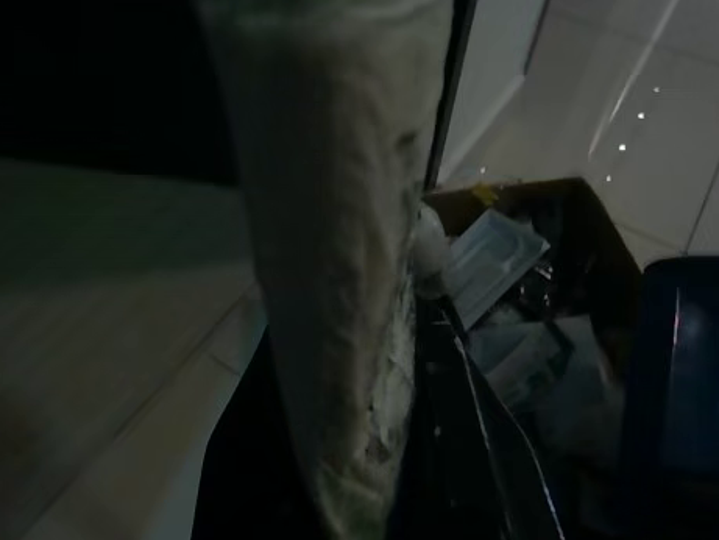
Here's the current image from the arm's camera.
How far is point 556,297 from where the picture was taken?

26.8 in

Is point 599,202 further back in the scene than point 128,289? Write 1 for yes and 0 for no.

0

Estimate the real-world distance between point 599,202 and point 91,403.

25.5 in

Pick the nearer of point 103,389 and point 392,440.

point 392,440

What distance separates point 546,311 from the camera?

26.3 in

